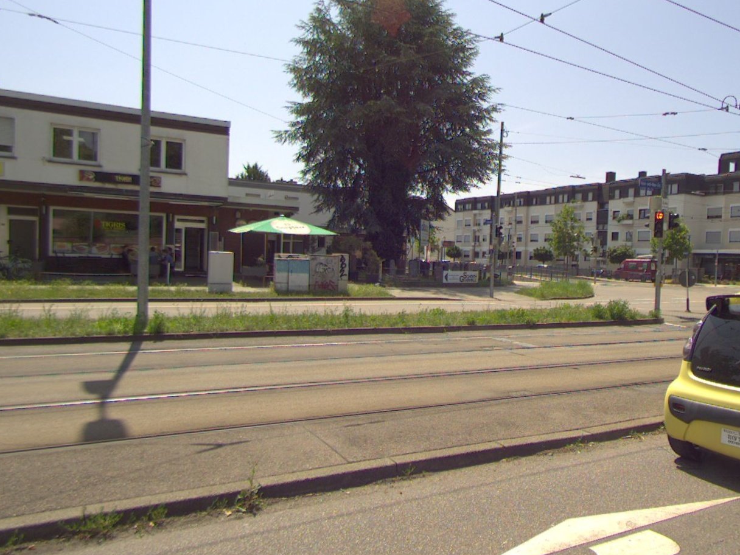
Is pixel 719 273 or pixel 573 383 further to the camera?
pixel 719 273

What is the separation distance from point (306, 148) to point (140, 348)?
32.5 m

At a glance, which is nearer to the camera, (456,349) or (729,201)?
(456,349)

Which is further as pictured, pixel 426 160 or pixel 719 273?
pixel 719 273

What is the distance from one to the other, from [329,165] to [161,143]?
40.5 ft

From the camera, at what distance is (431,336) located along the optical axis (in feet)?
37.3

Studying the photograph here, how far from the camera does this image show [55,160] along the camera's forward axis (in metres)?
25.0

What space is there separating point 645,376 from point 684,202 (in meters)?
71.3

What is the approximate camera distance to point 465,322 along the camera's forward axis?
12.8 m

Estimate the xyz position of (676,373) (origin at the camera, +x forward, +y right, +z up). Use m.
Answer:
(4.67, 2.50, -0.75)

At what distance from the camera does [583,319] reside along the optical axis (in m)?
14.5

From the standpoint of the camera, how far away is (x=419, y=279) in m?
29.5

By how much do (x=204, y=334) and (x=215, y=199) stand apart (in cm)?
1803

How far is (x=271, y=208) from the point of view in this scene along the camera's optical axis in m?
33.7

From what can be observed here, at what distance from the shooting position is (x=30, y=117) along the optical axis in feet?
80.5

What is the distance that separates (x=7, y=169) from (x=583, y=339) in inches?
894

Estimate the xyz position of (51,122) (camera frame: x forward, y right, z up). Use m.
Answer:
(24.96, -12.46, 5.89)

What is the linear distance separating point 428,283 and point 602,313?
13.8 metres

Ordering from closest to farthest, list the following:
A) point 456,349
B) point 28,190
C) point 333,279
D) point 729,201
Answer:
point 456,349 < point 333,279 < point 28,190 < point 729,201

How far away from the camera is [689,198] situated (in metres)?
69.6

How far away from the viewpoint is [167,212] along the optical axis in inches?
1127

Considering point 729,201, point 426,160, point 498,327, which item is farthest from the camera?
point 729,201

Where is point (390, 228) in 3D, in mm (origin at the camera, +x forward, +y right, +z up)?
(38949, 1397, 3056)
